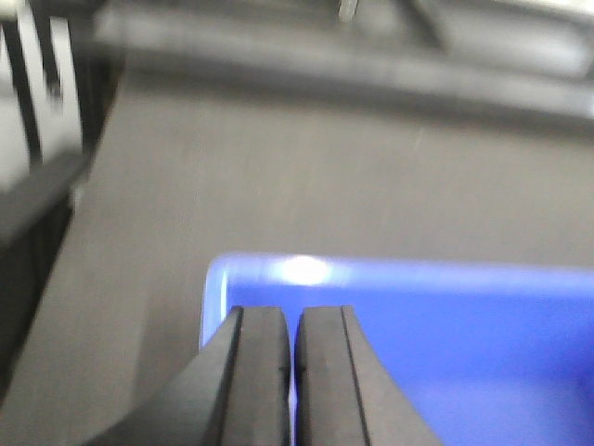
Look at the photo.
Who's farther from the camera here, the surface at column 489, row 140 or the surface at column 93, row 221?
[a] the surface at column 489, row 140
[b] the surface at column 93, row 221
a
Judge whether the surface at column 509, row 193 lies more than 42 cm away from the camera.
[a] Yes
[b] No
a
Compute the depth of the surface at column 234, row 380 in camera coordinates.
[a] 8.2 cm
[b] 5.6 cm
a
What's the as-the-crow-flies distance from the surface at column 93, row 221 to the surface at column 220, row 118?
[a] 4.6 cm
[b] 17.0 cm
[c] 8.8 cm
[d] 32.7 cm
d
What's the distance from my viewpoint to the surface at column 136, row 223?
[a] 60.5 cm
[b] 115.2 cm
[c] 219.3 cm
a
